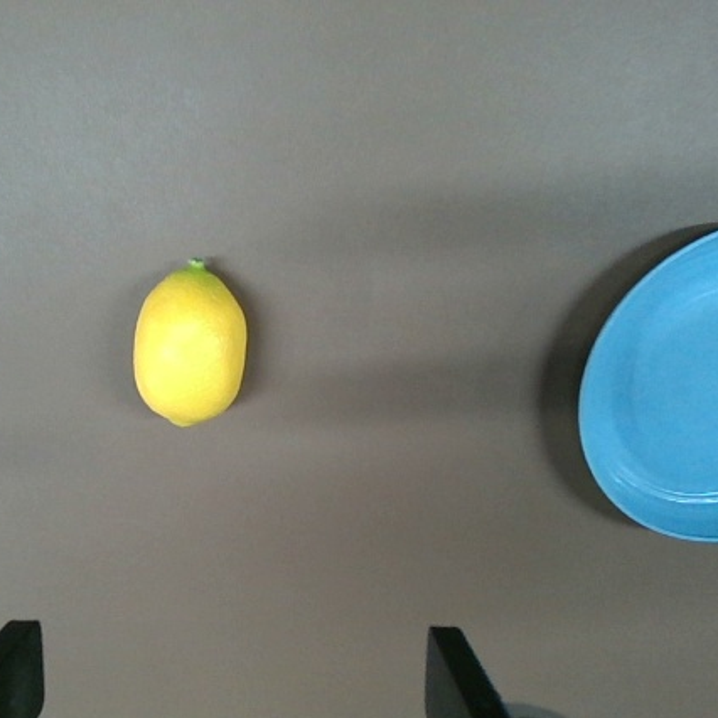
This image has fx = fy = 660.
(1) If I want the jaws centered on the blue plate at 696,380 vertically in the wrist view, how far up or down do I go?
A) up 6.1 centimeters
B) down 6.1 centimeters
Solution: A) up 6.1 centimeters
(2) What distance lies between the lemon at 191,324 and the tips of the gripper?
A) 20.8 centimeters
B) 10.1 centimeters
C) 4.9 centimeters
D) 43.1 centimeters
Solution: A) 20.8 centimeters
(3) Still short of the blue plate at 696,380 after the jaws advance 40 centimeters straight ahead?
A) No
B) Yes
Solution: A) No
(4) left or right of the gripper, the blue plate at 696,380?
A) left
B) right
Solution: B) right
